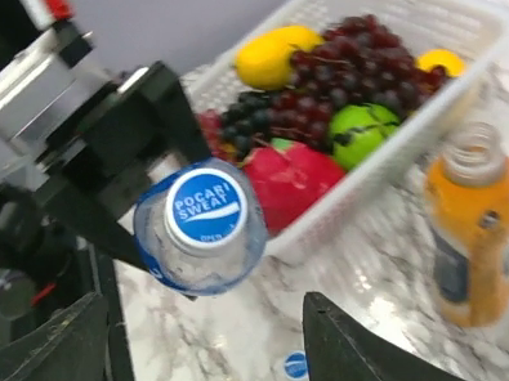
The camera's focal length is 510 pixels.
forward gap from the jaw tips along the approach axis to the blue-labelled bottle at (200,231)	3.6 cm
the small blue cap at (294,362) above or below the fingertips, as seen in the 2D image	below
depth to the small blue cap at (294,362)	47.6 cm
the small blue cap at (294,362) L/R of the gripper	right
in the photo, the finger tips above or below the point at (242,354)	above
